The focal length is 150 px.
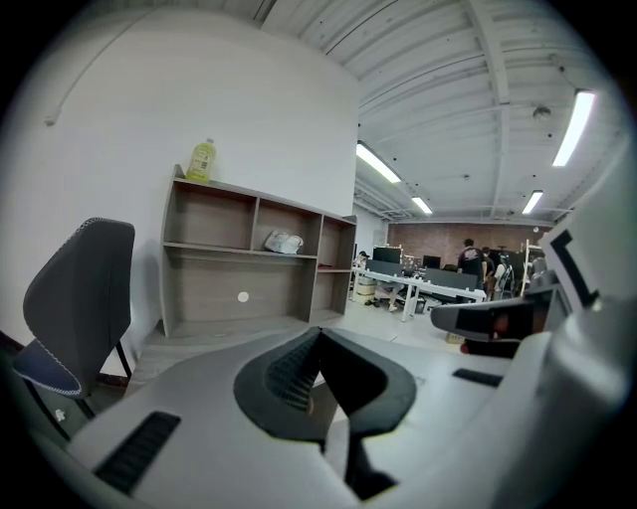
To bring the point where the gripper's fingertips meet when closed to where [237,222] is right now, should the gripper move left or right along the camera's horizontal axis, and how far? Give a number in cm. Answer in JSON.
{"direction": "left", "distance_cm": 36.0}

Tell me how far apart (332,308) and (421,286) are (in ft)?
6.68

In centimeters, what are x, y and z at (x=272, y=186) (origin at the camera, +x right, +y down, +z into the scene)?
(-22.3, -32.9, 67.5)

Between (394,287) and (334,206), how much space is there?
2676 millimetres

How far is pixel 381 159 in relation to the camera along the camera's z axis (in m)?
1.87

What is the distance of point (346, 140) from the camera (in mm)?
940

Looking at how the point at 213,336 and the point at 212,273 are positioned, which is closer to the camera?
the point at 213,336

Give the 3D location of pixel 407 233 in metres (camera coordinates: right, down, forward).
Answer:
(3.253, -0.763, 4.974)

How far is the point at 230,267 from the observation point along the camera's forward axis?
23.72 inches

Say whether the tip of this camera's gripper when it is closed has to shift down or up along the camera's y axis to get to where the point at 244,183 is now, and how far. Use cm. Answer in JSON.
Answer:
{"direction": "up", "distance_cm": 37.0}

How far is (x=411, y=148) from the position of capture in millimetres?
1956

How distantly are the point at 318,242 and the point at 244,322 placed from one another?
0.52 m

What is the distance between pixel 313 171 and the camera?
2.630 feet

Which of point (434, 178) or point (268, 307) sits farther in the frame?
point (434, 178)

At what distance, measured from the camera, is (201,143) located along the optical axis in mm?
377

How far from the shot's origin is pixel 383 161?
1906mm

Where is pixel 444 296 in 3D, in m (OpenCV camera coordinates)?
(2.760, 0.939, 2.655)

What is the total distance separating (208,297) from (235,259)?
206 mm

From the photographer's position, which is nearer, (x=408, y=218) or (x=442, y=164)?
(x=442, y=164)

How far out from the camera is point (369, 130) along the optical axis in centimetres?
179.7

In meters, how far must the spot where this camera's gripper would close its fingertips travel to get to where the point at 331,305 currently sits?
0.90

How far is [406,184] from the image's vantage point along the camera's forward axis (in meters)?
3.14

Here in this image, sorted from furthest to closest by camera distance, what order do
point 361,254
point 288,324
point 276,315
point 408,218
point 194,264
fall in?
point 408,218 > point 361,254 > point 276,315 > point 288,324 > point 194,264

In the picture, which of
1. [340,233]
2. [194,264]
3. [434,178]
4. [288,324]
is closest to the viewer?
[194,264]

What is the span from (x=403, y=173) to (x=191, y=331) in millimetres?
3837

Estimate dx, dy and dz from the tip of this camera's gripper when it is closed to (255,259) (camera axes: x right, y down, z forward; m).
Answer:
(-0.298, -0.026, 0.553)

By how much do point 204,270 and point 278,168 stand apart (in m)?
0.59
